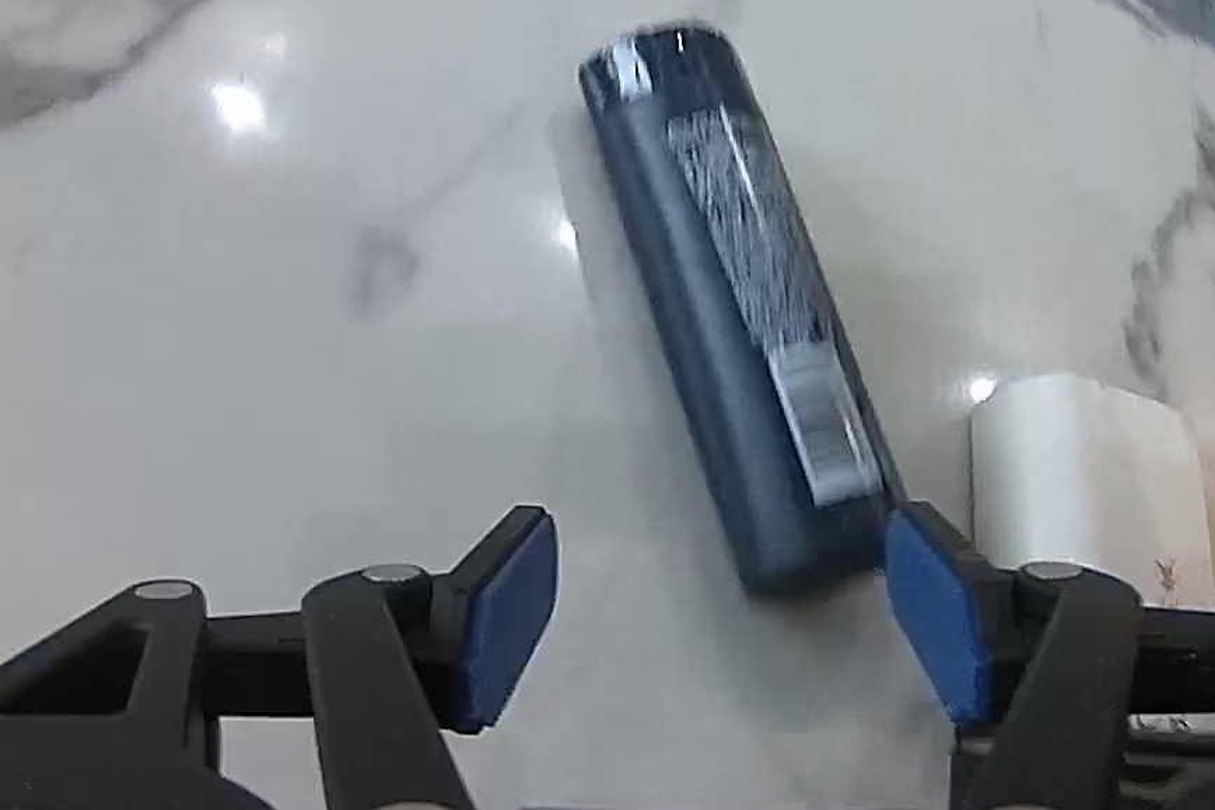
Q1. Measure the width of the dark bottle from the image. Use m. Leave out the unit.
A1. 0.036

